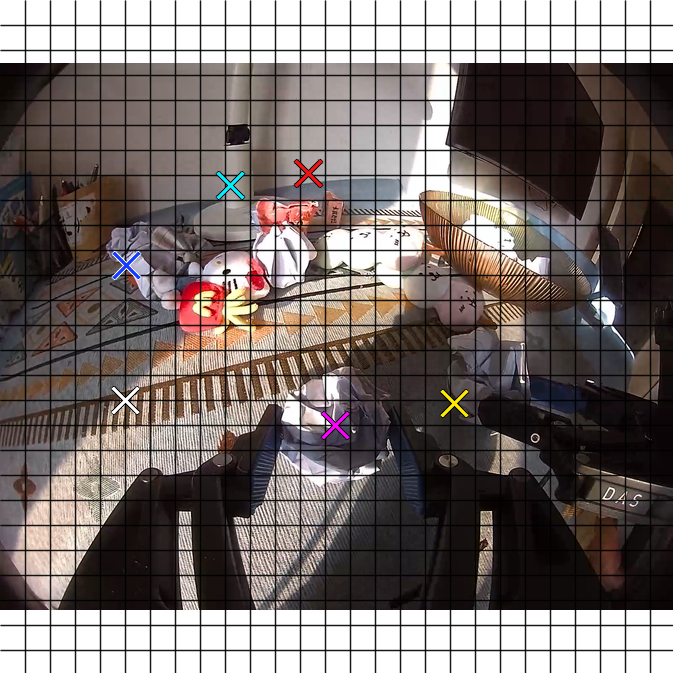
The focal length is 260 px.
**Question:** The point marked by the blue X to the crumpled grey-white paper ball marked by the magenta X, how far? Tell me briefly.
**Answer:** It comes to 329 millimetres.

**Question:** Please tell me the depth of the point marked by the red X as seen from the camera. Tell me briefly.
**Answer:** Estimated at 397 millimetres.

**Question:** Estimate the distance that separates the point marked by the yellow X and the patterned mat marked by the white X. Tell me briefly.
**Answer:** My estimate is 225 millimetres.

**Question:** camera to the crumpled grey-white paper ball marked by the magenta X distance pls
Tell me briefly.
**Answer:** Maybe 101 millimetres.

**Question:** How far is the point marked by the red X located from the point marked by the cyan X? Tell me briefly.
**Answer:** Looks like 165 millimetres.

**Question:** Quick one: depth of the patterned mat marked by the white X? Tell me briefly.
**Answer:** Around 133 millimetres.

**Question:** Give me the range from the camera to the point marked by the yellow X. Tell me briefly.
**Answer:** Roughly 156 millimetres.

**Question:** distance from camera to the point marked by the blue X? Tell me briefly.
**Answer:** 241 millimetres, roughly.

